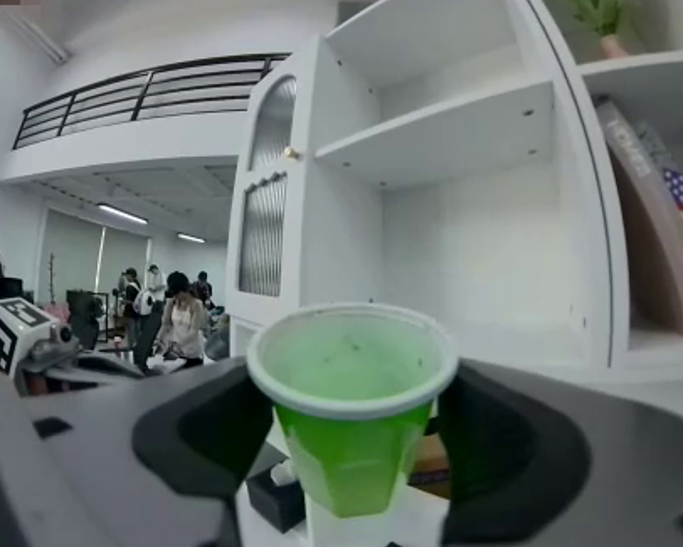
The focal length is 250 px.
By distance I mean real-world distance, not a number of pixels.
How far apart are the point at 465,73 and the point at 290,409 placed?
70.6 cm

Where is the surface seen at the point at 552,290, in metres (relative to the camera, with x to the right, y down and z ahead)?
(0.368, 0.044, 0.370)

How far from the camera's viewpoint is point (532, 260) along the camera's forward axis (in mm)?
396

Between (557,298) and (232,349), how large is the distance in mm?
708

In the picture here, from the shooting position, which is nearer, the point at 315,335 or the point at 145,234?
the point at 315,335

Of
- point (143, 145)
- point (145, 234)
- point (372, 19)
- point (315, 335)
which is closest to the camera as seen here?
point (315, 335)

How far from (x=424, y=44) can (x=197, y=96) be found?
282.6 cm

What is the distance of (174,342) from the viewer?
95.47 inches

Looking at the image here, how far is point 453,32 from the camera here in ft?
1.222

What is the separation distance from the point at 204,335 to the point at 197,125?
2167 mm

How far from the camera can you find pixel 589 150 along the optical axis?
16.7cm

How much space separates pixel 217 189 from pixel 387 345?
3431mm

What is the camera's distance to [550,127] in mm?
260

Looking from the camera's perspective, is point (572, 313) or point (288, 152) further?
point (288, 152)

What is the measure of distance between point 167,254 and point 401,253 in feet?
24.654

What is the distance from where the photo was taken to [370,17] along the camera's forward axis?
365 millimetres

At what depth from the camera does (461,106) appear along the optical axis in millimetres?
256

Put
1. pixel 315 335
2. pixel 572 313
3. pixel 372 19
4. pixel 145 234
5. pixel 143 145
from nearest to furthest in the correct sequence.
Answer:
pixel 315 335 < pixel 572 313 < pixel 372 19 < pixel 143 145 < pixel 145 234

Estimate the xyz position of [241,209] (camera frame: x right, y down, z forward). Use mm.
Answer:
(-248, -151, 591)

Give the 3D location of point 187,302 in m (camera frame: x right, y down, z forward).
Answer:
(-1.603, 0.339, 2.495)

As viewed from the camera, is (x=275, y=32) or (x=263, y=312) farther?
(x=275, y=32)

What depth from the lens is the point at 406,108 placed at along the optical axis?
0.566 meters

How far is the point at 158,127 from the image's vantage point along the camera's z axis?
2.005 m
